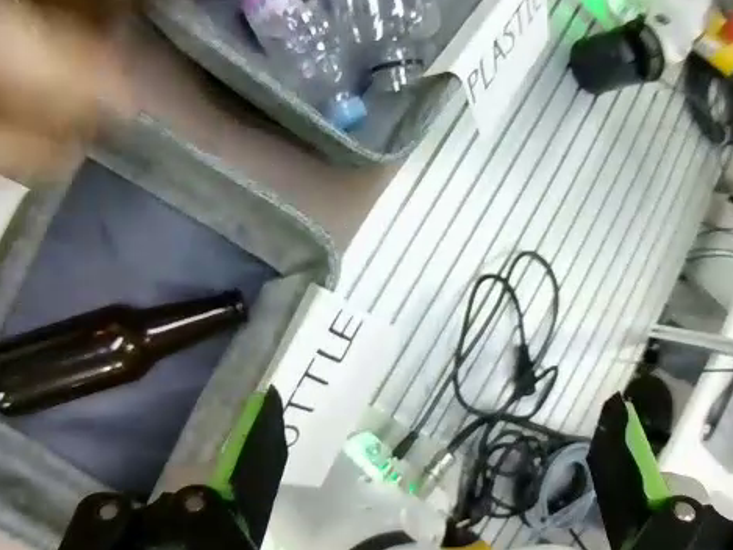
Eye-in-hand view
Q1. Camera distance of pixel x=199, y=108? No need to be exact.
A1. 40 centimetres

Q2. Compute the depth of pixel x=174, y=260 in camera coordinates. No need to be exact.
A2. 40 centimetres

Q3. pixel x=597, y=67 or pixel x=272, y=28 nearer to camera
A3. pixel x=272, y=28

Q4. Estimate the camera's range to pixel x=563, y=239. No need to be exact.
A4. 70 centimetres

